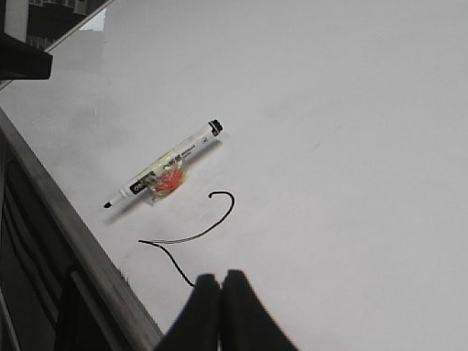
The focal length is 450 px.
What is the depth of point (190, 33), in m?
0.631
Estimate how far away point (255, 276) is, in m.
0.331
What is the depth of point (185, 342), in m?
0.080
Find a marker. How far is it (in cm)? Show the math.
Position in the image: (202, 137)
Endpoints: (105, 207), (220, 125)
Size in pixels = sqrt((220 - 105)**2 + (207 - 125)**2) = 141 px
Real size ~ 13.7 cm
Distance from the camera = focal length * real size / size in pixels = 450 * 13.7 / 141 = 43.7 cm
